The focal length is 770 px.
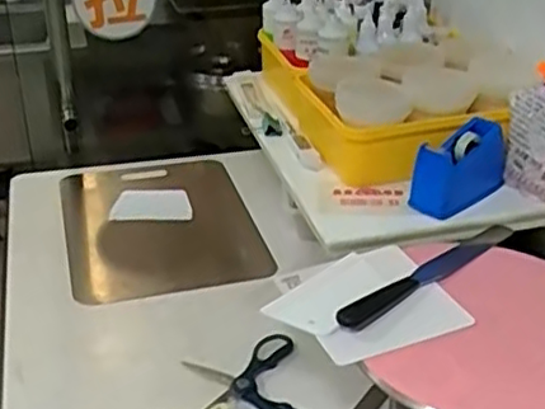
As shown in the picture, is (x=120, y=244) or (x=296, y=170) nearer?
(x=296, y=170)

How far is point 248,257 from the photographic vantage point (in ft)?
3.841

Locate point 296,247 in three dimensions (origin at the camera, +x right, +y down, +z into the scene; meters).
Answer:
(0.037, 0.065, 1.181)

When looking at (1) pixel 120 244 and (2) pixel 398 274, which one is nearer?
(2) pixel 398 274

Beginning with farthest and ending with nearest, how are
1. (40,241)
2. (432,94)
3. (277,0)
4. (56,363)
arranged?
(277,0)
(40,241)
(432,94)
(56,363)

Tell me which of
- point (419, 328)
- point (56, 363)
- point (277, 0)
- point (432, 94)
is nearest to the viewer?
point (419, 328)

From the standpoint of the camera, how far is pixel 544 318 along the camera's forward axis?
807 millimetres

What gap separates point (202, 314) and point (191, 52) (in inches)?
63.39

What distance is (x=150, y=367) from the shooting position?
95.9 centimetres

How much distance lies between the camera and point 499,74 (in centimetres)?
112.2

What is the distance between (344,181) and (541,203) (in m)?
0.256

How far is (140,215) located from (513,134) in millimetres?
606

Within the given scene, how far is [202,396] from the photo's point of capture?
2.918 ft

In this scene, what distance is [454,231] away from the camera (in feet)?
3.149

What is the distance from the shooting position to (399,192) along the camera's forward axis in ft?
3.364

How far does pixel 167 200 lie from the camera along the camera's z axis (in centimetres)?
129.9

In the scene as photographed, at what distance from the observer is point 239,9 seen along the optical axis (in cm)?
248.7

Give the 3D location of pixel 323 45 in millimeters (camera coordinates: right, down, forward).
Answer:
(80, -251, 1214)

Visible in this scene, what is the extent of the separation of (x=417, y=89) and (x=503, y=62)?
0.157m

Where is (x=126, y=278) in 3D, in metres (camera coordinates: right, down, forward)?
(-0.219, 0.111, 1.160)

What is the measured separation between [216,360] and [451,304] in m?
0.304

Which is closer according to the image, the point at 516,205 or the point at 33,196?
the point at 516,205

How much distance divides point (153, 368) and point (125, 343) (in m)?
0.069
